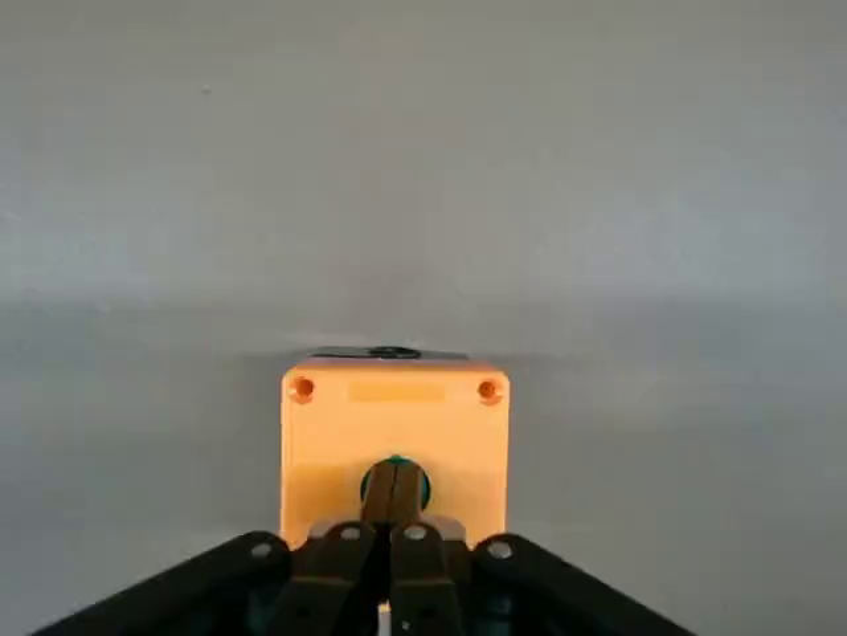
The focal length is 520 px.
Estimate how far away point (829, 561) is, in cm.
25.2
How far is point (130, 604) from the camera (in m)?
0.086
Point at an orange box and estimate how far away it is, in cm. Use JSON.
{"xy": [357, 410], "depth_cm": 16.5}
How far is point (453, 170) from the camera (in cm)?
22.9
